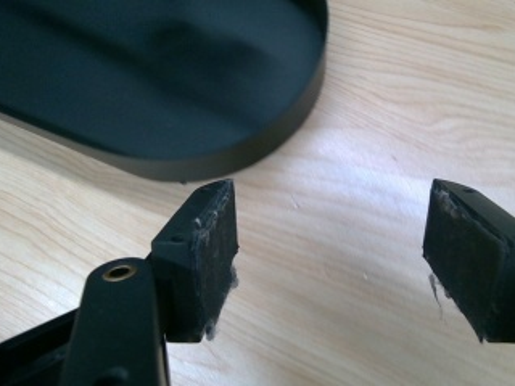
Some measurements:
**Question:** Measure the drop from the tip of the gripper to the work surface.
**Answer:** 2.3 inches

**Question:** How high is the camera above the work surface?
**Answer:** 6.6 inches

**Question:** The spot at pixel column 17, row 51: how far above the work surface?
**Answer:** 0.0 inches

